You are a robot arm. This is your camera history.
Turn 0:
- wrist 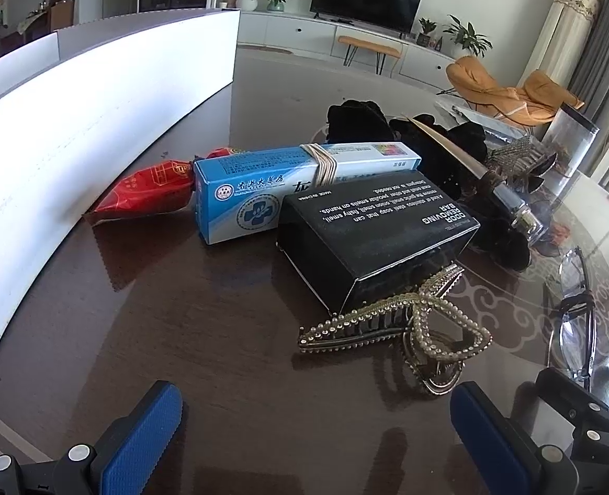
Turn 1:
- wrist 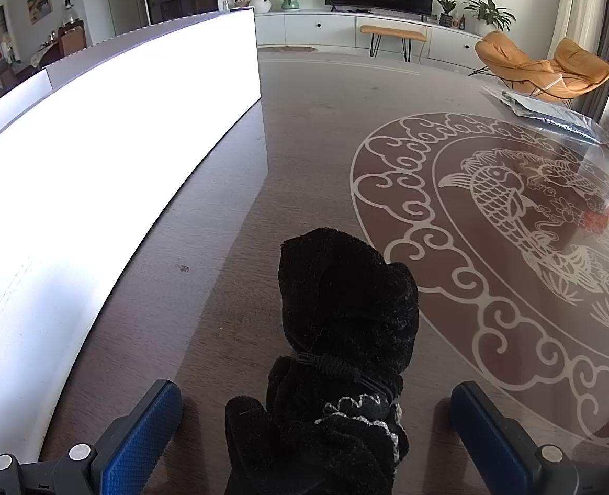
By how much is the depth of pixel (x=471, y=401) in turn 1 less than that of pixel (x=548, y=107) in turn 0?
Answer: 1505 mm
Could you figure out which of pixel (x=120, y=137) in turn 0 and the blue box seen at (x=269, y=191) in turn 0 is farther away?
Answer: pixel (x=120, y=137) in turn 0
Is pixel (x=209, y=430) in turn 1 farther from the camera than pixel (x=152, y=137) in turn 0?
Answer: no
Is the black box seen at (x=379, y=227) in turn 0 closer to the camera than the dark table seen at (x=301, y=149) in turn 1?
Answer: yes
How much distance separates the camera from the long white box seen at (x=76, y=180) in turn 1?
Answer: 114 mm
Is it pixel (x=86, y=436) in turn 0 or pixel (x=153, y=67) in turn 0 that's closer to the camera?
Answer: pixel (x=86, y=436) in turn 0
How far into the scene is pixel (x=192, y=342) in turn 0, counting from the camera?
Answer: 132 mm
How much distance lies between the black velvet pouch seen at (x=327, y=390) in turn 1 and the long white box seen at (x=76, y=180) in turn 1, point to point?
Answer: 132 mm
